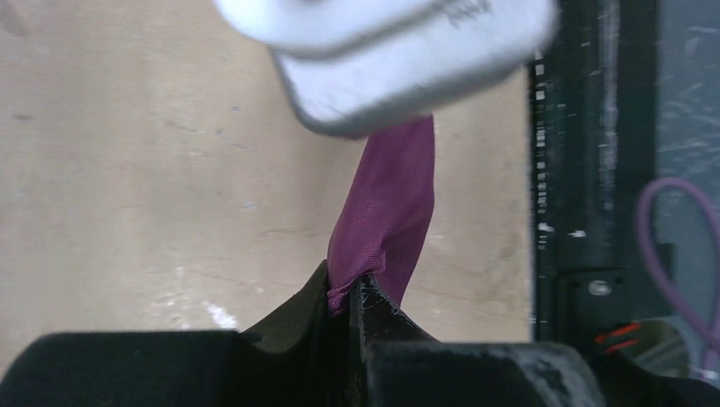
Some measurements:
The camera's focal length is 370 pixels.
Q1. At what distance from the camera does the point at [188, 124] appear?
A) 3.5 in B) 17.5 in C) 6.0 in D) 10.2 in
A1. D

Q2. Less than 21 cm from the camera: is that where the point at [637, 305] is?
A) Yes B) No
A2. B

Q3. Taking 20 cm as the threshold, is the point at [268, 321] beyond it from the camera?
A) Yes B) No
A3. B

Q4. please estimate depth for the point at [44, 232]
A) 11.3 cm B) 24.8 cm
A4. B

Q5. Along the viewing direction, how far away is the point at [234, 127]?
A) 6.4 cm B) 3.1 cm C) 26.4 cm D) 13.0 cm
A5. C

